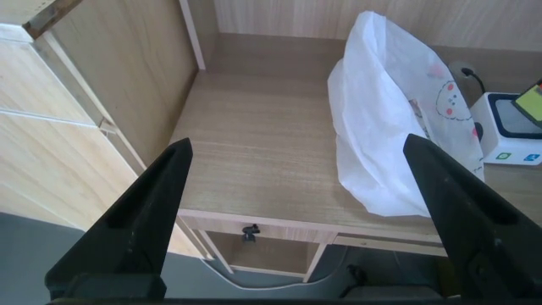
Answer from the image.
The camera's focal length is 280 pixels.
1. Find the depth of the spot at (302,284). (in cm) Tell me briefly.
The spot at (302,284) lies at roughly 96.9 cm from the camera.
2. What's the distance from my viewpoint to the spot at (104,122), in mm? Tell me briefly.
Looking through the camera, the spot at (104,122) is about 376 mm away.
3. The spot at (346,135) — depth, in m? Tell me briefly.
Measured from the camera, the spot at (346,135) is 0.414 m away.
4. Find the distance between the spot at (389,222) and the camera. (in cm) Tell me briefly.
In this image, the depth of the spot at (389,222) is roughly 39.9 cm.
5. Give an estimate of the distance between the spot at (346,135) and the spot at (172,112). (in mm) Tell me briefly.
The spot at (346,135) and the spot at (172,112) sit about 322 mm from each other.
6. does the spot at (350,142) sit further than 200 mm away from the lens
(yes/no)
Yes
